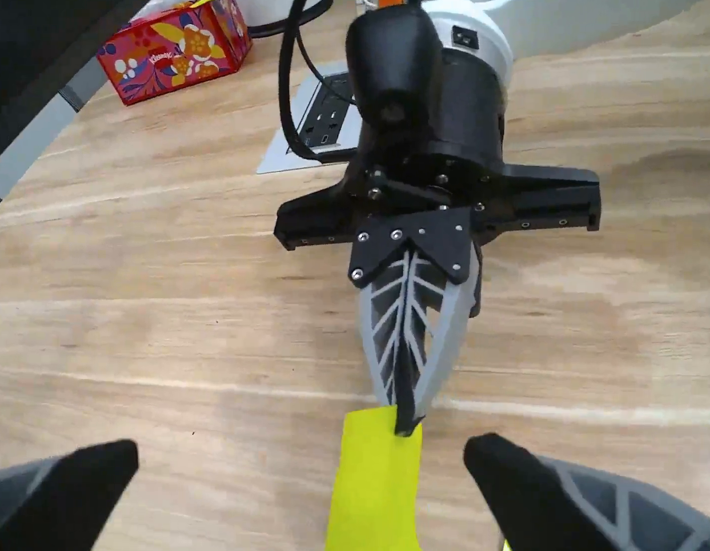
Of the point at 5,542 and the point at 299,223, which has the smaller depth?
Answer:
The point at 5,542
Checking: how far is the point at 169,285 from my camera right now, in metres?
Answer:
~0.449 metres
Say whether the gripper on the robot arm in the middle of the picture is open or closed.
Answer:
Closed on a yellow item
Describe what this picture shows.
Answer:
A black and white robot arm with a grey, ribbed gripper holds a bright yellow item over a wooden table, with a red floral tissue box and a power outlet panel behind it.
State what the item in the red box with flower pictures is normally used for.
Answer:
It holds tissues, which are used for wiping noses, faces or hands.
In this picture, how far from the camera is the point @ 375,527, in metres?
Answer:
~0.163 metres
